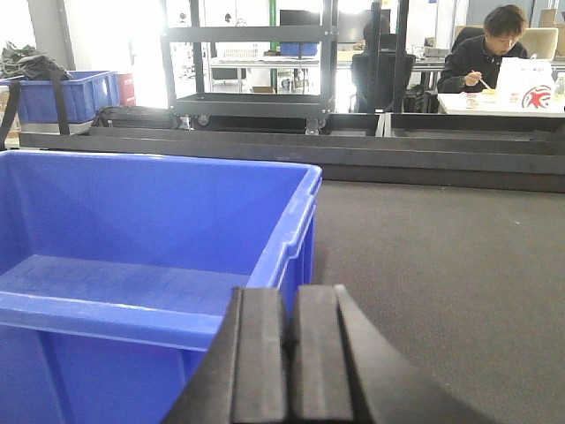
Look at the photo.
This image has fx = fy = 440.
Which would the camera see as farther away: the belt at x=441, y=265 or the smaller blue crate at x=67, y=94? Use a full sentence. Answer: Depth comparison of the belt at x=441, y=265 and the smaller blue crate at x=67, y=94: the farther is the smaller blue crate.
Which would the camera see as farther away: the surface at x=433, y=269 or the surface at x=493, y=386? Use a full sentence. Answer: Depth comparison of the surface at x=433, y=269 and the surface at x=493, y=386: the farther is the surface at x=433, y=269.
Which would the camera see as farther away: the surface at x=395, y=171 or the blue bin at x=150, y=256? Use a full sentence. Answer: Depth comparison of the surface at x=395, y=171 and the blue bin at x=150, y=256: the farther is the surface at x=395, y=171.
Which would the camera see as farther away: the surface at x=559, y=265 or the surface at x=293, y=220? Use a full sentence. Answer: Depth comparison of the surface at x=559, y=265 and the surface at x=293, y=220: the farther is the surface at x=559, y=265.
Which would the camera see as farther away: the surface at x=298, y=231 or the surface at x=451, y=140? Use a full sentence. Answer: Depth comparison of the surface at x=298, y=231 and the surface at x=451, y=140: the farther is the surface at x=451, y=140.
